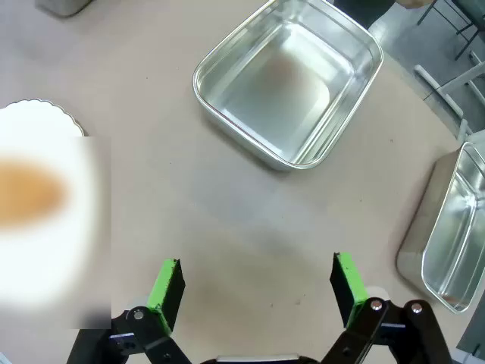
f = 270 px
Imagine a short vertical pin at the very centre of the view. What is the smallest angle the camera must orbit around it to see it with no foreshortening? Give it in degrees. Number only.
79
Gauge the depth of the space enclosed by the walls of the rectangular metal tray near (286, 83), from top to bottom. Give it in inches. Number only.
2.1
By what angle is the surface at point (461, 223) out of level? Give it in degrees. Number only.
3
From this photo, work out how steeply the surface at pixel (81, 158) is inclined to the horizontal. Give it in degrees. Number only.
8
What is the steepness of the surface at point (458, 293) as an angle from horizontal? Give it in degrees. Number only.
86
